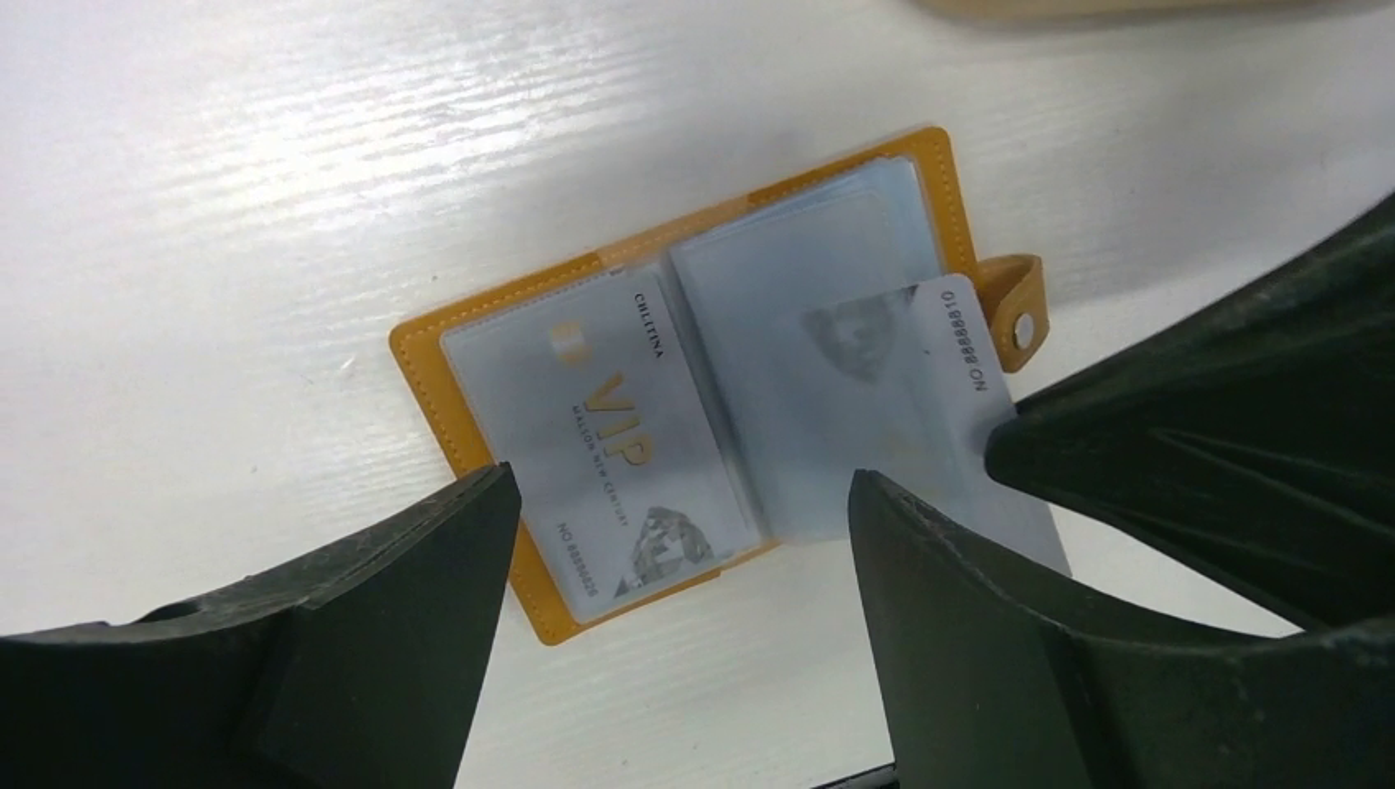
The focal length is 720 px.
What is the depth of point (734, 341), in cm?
19.4
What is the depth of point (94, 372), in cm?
17.5
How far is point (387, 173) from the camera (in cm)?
17.4
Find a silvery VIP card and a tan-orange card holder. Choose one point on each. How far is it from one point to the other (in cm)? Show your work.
Silvery VIP card: at (568, 365), depth ≈ 19.1 cm
Tan-orange card holder: at (1009, 286), depth ≈ 19.6 cm
Gap in the image plane ≈ 12.2 cm
Depth gap = 19.6 - 19.1 = 0.5 cm
Distance = sqrt(gap in the image plane^2 + depth gap^2) = sqrt(12.2^2 + 0.5^2) = 12.2 cm
